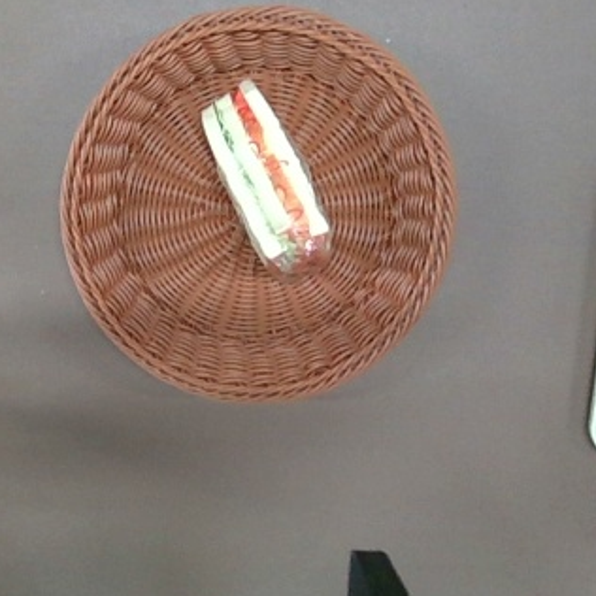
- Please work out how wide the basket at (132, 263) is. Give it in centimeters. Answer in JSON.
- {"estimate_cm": 29.1}
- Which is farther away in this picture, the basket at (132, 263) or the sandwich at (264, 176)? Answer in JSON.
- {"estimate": "basket"}
